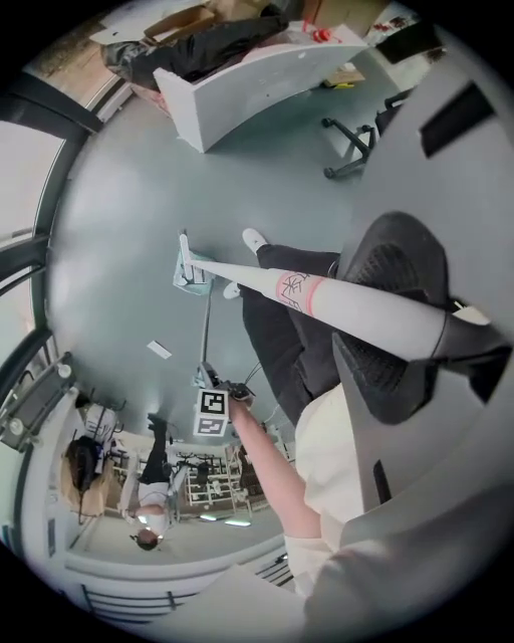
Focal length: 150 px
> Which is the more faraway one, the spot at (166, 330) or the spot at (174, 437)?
spot at (174, 437)
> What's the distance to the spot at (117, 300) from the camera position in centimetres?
84.7
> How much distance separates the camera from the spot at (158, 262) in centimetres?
81.2
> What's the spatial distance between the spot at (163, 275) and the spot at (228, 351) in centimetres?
81.4
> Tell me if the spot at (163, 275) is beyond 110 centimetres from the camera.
No
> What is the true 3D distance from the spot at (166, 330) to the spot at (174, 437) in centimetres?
264.7
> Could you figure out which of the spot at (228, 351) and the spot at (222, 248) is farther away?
spot at (228, 351)
